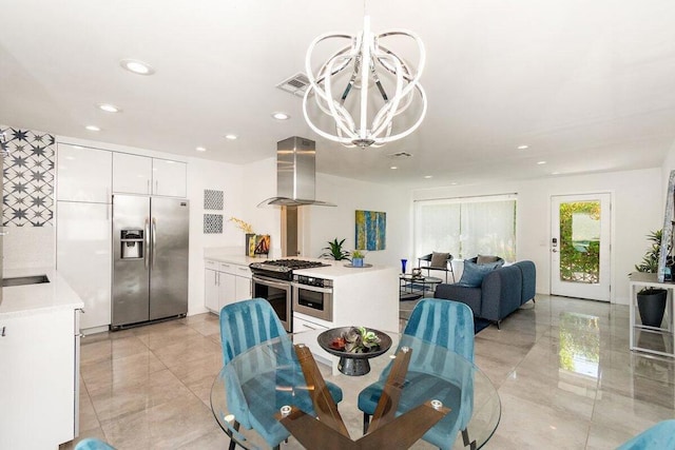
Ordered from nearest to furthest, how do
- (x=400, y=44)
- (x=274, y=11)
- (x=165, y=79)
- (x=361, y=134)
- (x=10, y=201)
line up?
(x=361, y=134), (x=274, y=11), (x=400, y=44), (x=165, y=79), (x=10, y=201)

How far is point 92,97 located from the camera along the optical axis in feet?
8.39

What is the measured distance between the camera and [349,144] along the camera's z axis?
58.6 inches

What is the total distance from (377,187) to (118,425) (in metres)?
6.14

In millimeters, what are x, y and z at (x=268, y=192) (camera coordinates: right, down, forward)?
(-1019, -482, 4641)

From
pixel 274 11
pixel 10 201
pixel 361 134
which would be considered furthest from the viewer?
pixel 10 201

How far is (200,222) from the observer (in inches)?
186

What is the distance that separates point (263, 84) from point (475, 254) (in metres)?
6.37

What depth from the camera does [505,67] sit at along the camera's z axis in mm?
2051

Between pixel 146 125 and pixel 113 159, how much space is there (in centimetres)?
116

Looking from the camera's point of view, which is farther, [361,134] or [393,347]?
[393,347]

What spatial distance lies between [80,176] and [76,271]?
1130 mm

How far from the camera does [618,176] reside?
555 centimetres

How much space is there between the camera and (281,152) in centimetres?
377

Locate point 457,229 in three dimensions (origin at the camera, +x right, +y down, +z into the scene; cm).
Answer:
(286, 10, 752)

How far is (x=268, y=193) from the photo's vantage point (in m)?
4.64

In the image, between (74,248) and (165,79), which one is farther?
(74,248)

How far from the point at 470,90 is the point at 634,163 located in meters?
4.36

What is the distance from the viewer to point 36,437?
174cm

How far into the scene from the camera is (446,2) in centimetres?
145

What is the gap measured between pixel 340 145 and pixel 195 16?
8.51 feet

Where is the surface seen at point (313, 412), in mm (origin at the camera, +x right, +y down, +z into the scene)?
(-99, 787, 1318)

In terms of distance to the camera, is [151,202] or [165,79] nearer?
[165,79]
